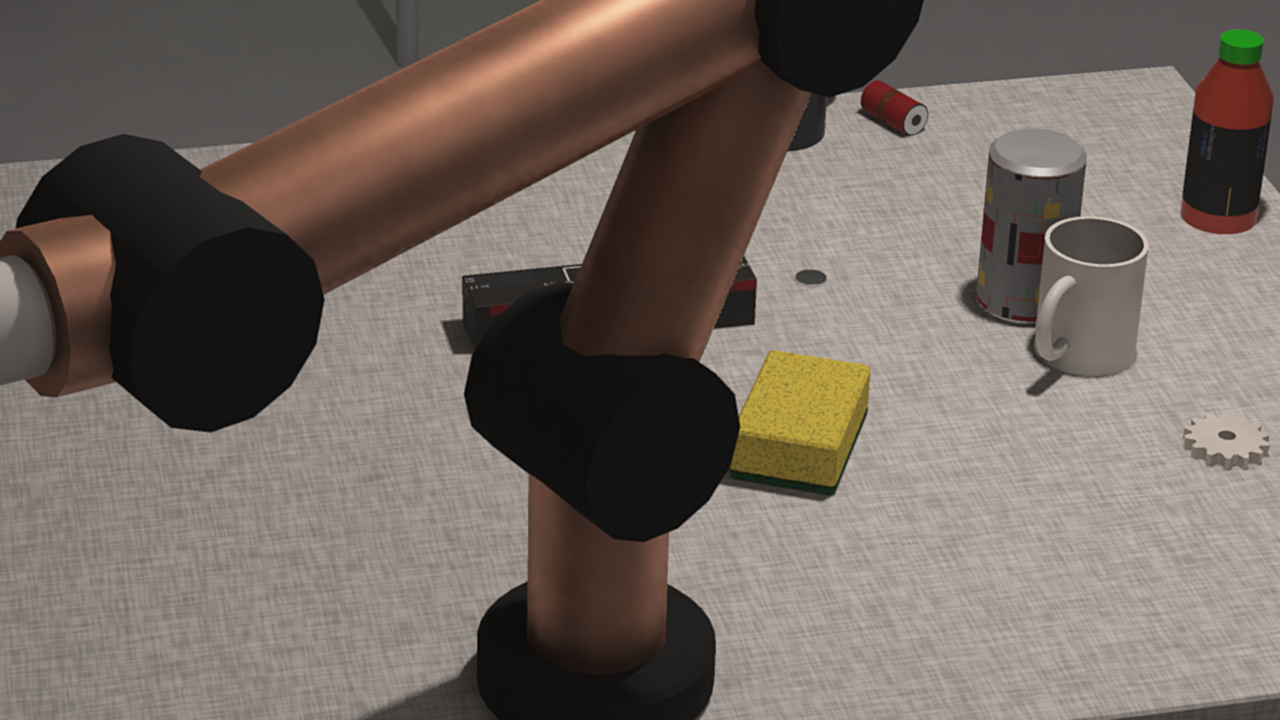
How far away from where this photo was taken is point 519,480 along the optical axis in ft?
6.706

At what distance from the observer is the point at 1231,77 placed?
7.516 ft

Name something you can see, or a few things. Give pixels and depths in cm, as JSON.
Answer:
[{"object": "can", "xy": [1024, 215], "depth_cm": 217.8}, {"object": "mug", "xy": [1090, 295], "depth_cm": 213.8}]

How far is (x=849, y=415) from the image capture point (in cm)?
205.2

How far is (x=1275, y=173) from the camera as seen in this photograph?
387.2 centimetres

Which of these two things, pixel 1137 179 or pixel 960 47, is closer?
pixel 1137 179

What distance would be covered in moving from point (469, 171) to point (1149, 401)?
720 millimetres

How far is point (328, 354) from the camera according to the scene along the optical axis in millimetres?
2170

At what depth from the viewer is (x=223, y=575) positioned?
6.390 ft

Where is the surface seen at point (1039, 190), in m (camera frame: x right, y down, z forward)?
(0.267, -0.113, 2.166)

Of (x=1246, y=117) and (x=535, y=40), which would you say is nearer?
(x=535, y=40)

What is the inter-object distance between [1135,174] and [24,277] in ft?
3.791

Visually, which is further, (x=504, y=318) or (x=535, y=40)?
(x=504, y=318)

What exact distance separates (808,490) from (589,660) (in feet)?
0.919

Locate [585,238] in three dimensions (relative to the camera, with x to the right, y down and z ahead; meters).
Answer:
(-0.039, -0.087, 2.315)

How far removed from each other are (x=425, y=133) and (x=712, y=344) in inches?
25.96

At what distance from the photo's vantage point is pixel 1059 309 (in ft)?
7.067

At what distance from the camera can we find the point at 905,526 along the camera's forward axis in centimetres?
201.0
